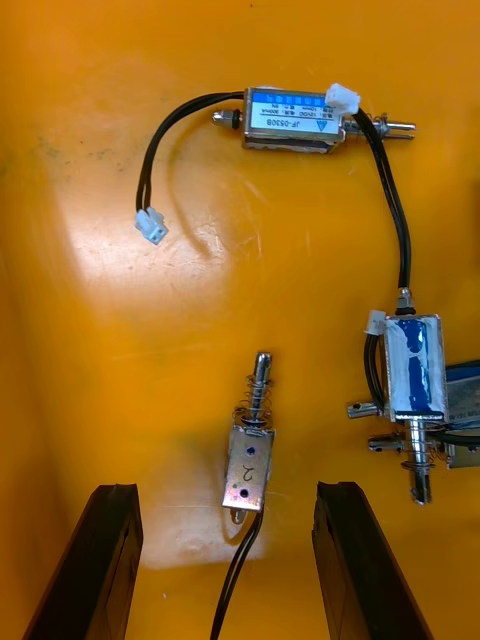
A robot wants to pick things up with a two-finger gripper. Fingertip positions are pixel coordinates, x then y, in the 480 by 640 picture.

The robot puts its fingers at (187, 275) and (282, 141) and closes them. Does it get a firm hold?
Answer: No

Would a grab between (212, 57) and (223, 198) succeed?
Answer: No

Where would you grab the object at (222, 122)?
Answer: [[294, 192], [329, 69]]

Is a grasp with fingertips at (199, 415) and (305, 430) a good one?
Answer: Yes

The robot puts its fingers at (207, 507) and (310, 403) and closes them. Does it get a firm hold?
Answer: Yes

